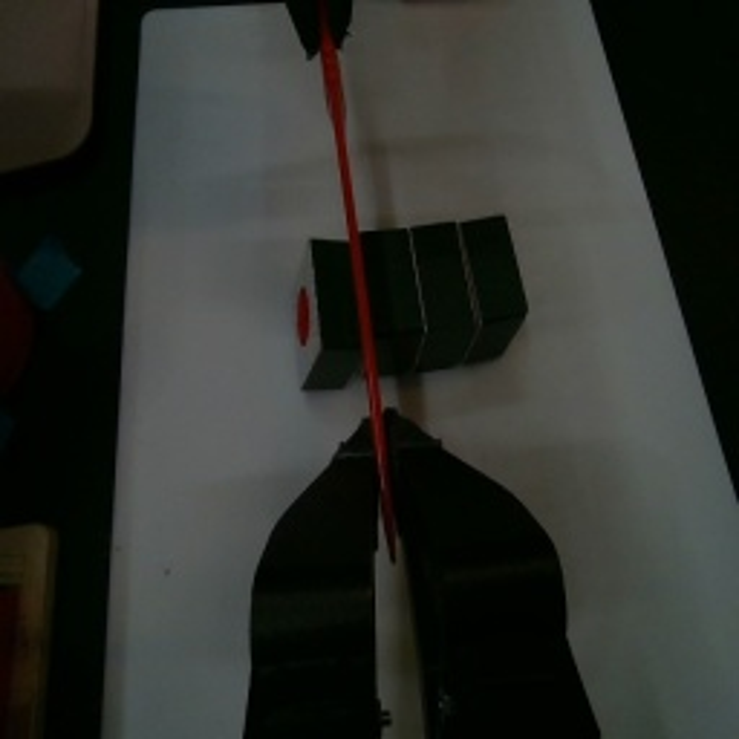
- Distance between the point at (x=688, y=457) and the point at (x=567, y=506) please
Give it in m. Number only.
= 0.058
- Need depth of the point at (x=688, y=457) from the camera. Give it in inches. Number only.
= 7.5
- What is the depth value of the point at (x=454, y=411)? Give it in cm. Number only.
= 19.3
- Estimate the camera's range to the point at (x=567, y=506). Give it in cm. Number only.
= 18.3
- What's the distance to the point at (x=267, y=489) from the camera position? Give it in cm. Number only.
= 18.2
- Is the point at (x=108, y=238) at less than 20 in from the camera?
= Yes.
